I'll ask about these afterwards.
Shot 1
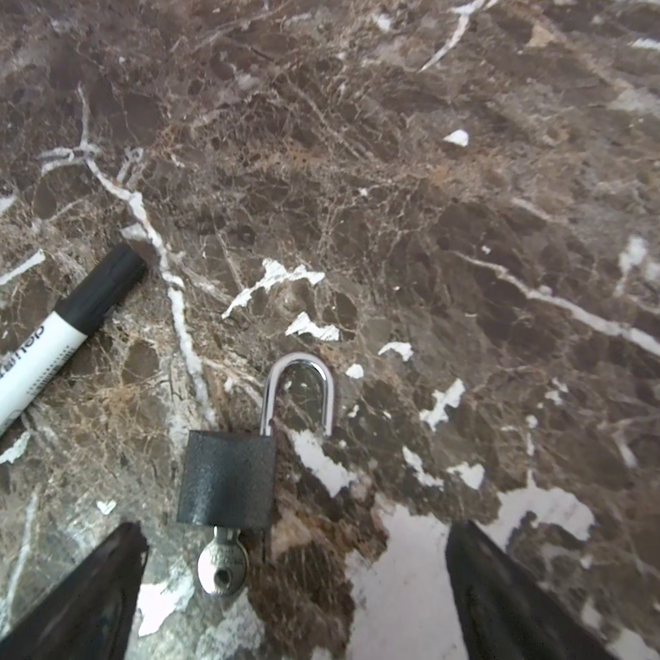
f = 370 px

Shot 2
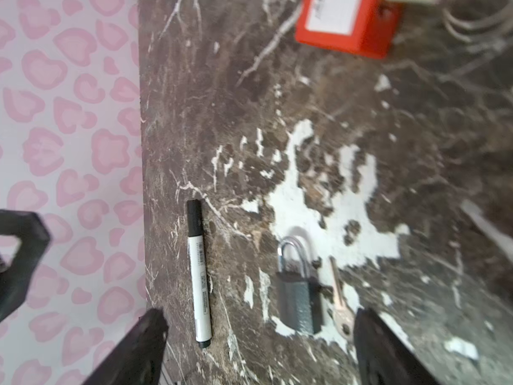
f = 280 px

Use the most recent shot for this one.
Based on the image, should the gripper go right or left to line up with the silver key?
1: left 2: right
2
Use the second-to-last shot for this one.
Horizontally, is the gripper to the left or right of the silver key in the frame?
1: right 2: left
1
